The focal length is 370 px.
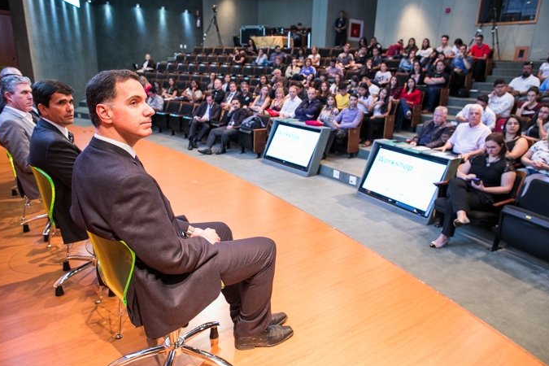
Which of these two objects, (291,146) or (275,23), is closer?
(291,146)

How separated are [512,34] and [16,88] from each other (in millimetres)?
10187

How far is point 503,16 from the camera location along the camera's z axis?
9093mm

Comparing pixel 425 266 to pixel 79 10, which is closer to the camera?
pixel 425 266

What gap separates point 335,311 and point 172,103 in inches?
269

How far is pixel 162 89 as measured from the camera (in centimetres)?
1010

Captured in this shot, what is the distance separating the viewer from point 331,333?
1.95 metres

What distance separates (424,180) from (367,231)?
852mm

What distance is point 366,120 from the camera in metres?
5.77

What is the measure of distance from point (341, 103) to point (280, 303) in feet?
15.2

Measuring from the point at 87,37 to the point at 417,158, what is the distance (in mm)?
11721

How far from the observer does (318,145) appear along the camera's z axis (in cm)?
491

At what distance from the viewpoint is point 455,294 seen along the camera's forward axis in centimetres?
244

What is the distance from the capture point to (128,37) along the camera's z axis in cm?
1349

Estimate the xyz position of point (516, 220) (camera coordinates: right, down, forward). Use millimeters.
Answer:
(1855, 283, 2831)

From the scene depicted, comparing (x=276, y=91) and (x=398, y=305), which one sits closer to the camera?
(x=398, y=305)

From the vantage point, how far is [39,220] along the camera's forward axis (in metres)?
3.28

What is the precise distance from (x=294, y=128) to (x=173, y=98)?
436 centimetres

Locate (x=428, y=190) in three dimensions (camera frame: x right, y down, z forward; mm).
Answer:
(1508, 76, 3636)

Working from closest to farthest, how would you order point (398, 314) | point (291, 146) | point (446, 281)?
1. point (398, 314)
2. point (446, 281)
3. point (291, 146)

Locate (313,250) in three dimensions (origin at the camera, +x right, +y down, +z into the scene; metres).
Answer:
(0.30, 0.51, 2.84)

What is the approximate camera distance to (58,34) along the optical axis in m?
9.71

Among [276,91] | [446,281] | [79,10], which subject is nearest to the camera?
[446,281]
